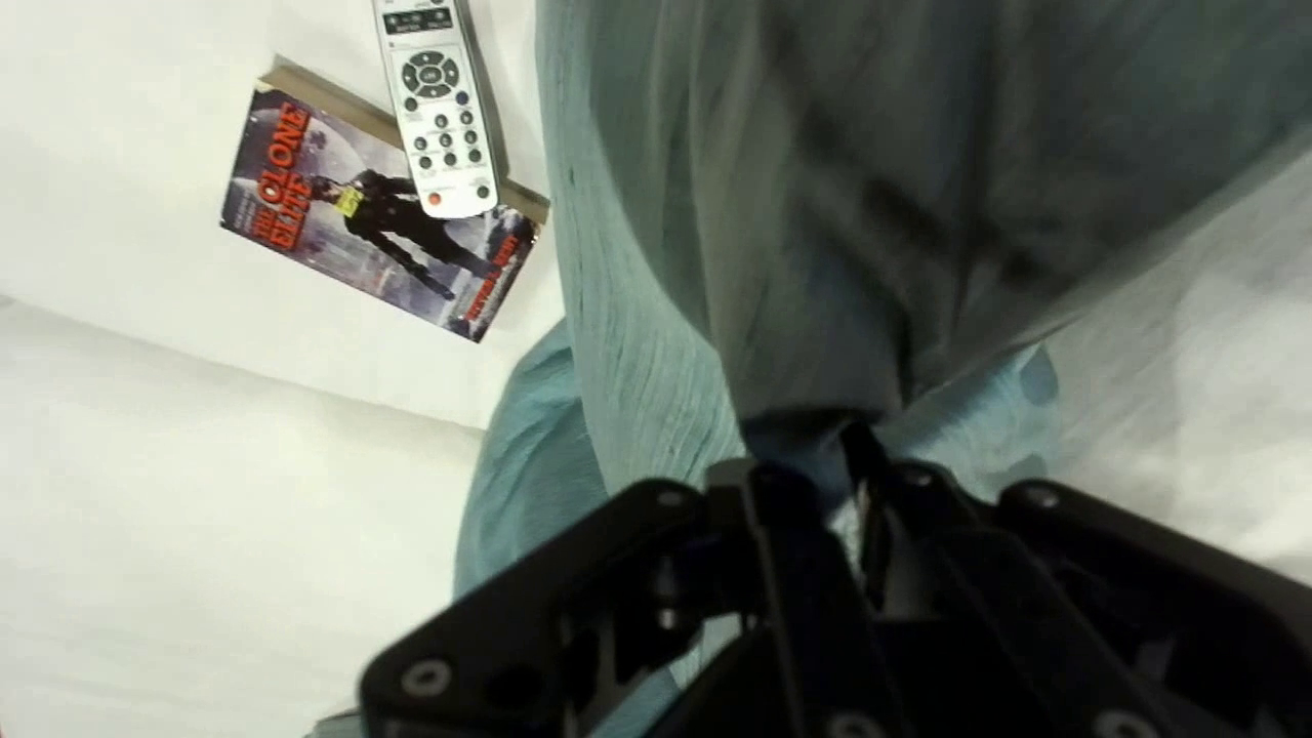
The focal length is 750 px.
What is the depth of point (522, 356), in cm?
55.9
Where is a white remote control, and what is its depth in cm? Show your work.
Location: (425, 44)
Endpoints: (396, 113), (480, 98)
Size in the image = sqrt((480 - 396)^2 + (113 - 98)^2) = 85 px
True size ≈ 4.6 cm
Depth = focal length * true size / size in the image = 750 * 4.6 / 85 = 40.6 cm
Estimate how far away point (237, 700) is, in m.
0.859
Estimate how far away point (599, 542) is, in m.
0.109
